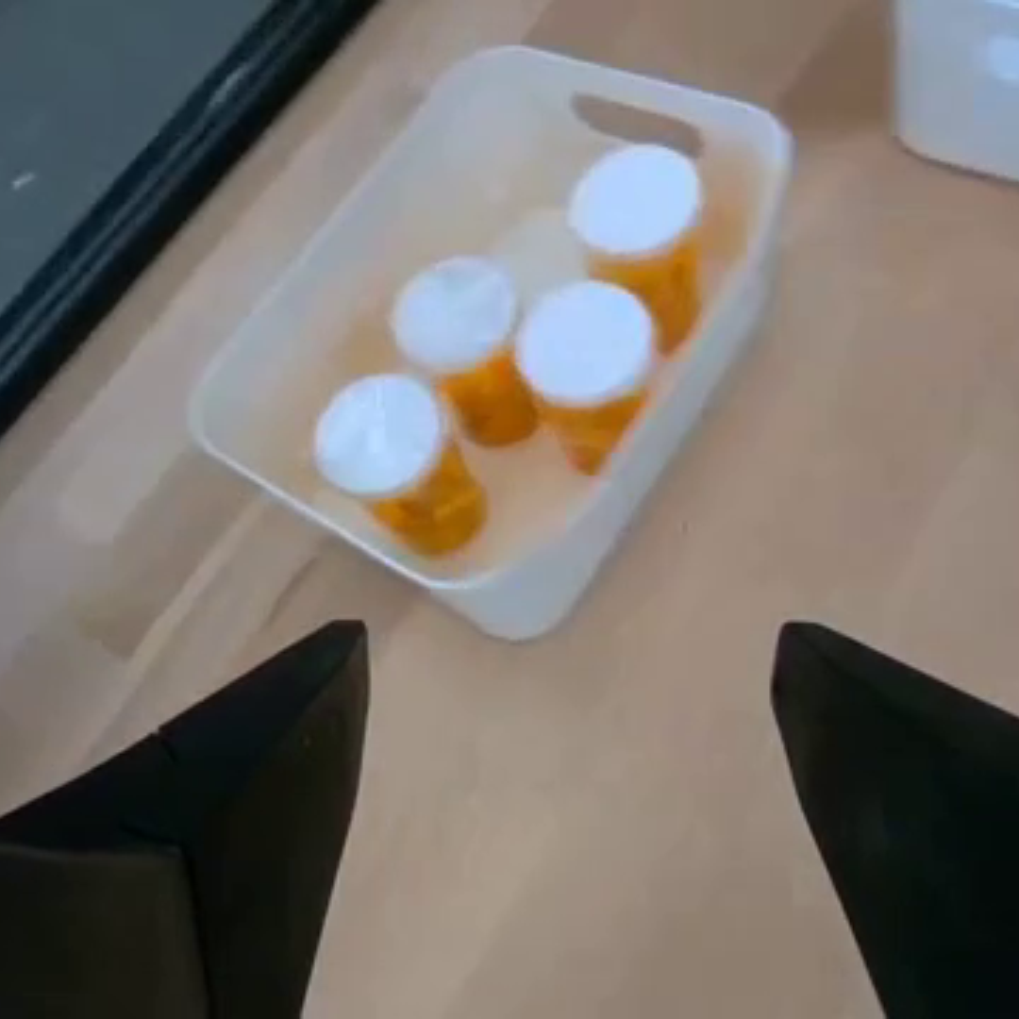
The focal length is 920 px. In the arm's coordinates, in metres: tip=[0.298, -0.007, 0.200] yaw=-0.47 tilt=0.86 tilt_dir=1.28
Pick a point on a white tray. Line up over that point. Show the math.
White tray: pixel (527, 111)
Going straight down, the gripper lands at: (656, 889)
Gap right in the picture ≈ -0.021 m
Gap up in the picture ≈ 0.287 m
Picture right, in the arm's axes = (cos(yaw), sin(yaw)) = (cos(-0.47), sin(-0.47)) = (0.892, -0.453)
Picture up, in the arm's axes = (-sin(yaw), cos(yaw)) = (0.453, 0.892)
Move = gap right × picture right + gap up × picture up = -0.021 × (0.892, -0.453) + 0.287 × (0.453, 0.892) = (0.111, 0.266) m
Goal = tip + move = (0.298, -0.007) + (0.111, 0.266) = (0.409, 0.259) m
Distance to move = √(0.111² + 0.266²) = 0.288 m
Lined up to begin with (within 0.02 m)? 0.288 ≥ 0.02, so no
